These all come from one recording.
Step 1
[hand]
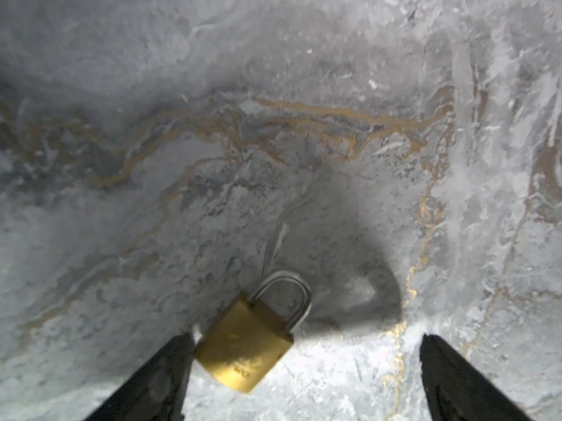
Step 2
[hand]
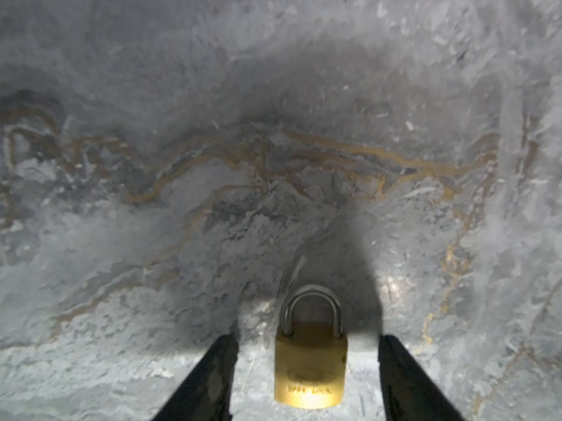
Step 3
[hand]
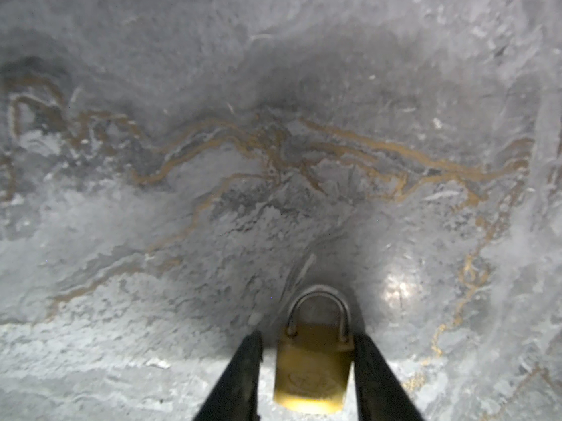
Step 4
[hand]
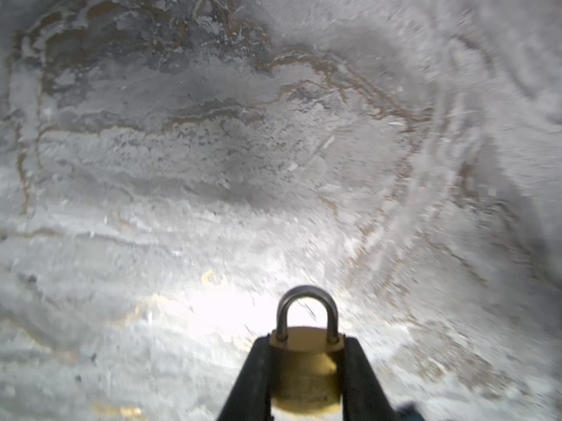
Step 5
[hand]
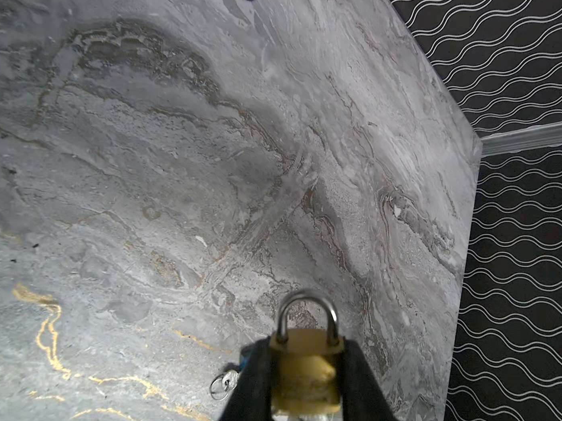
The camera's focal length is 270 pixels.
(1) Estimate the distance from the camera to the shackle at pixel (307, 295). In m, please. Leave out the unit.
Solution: 0.098
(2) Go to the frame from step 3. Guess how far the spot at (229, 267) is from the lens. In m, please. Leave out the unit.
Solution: 0.091
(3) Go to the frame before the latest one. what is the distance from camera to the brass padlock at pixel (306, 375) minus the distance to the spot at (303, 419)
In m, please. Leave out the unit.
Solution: -0.108
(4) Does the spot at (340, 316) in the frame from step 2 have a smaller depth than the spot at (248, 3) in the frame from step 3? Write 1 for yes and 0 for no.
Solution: 0
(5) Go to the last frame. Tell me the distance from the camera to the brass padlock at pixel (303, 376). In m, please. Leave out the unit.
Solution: 0.077
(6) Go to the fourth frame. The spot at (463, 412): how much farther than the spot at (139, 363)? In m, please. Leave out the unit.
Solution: 0.044
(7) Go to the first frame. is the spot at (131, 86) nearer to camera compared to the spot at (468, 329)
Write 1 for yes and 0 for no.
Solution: 1
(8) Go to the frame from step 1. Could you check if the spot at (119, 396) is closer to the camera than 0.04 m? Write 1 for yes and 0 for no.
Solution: 0
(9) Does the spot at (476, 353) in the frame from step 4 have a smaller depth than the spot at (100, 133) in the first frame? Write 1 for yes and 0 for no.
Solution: 0
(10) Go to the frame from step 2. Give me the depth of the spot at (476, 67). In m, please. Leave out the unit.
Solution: 0.071
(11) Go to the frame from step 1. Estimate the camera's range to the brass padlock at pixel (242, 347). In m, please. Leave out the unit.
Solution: 0.091
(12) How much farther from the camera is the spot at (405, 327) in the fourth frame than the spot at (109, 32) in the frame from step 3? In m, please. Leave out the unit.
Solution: 0.116
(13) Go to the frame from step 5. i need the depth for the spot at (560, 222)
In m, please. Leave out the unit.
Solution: 0.514
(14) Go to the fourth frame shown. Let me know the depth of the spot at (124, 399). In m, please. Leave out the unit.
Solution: 0.173
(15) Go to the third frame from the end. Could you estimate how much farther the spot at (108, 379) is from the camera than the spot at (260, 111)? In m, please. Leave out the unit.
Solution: 0.035
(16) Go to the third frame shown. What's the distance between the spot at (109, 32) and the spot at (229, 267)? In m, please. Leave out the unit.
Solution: 0.070
